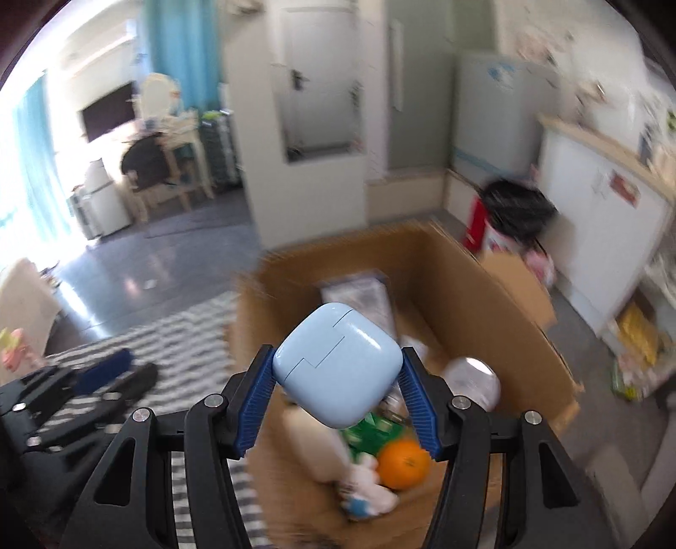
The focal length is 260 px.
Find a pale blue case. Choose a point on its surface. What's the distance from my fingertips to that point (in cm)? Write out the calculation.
Where the fingertips would meet: pixel (340, 355), depth ≈ 12.9 cm
Pale blue case: pixel (336, 365), depth ≈ 10.0 cm
Ahead = object depth - fingertip depth = 10.0 - 12.9 = -2.9 cm
Right of the fingertips ≈ -0.2 cm
Down from the fingertips ≈ -0.4 cm
Distance = √(ahead² + right² + down²) = √((-2.9)² + (-0.2)² + (-0.4)²) = 2.9 cm
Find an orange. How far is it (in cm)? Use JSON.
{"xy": [404, 464], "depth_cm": 20.2}
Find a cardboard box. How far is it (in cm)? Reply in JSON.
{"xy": [449, 303], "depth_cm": 33.4}
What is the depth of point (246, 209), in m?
1.753
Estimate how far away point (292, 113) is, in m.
2.541
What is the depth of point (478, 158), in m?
1.149
